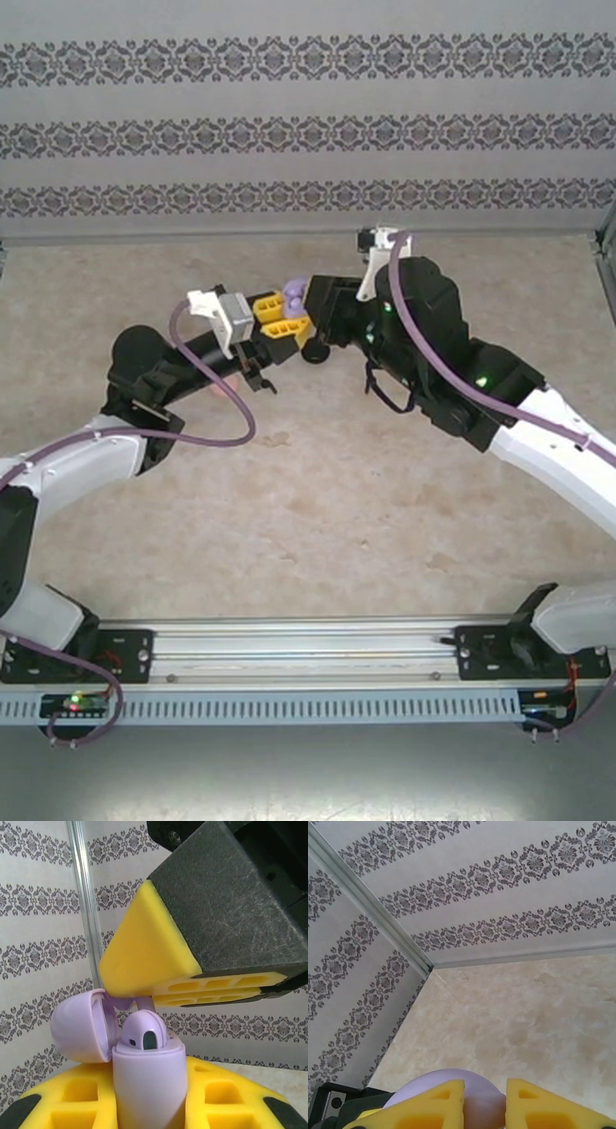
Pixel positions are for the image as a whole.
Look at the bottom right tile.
Compared with the spot at <608, 1127>, the spot at <519, 1090> is farther from the lens by 0.8 in.
Compared with the spot at <553, 897>, the spot at <452, 944> is farther from the lens by 9.8 in.
From where the picture was taken, the spot at <587, 968> is about 22.1 in away.
The spot at <546, 1079> lies at roughly 18.0 in from the camera.
The depth of the spot at <523, 864> is 21.1 in.
A string stretched from the spot at <553, 897> to the spot at <523, 864> would measure 3.4 in.
The segment joining the spot at <519, 1090> and the spot at <587, 968> has a length of 21.1 in.
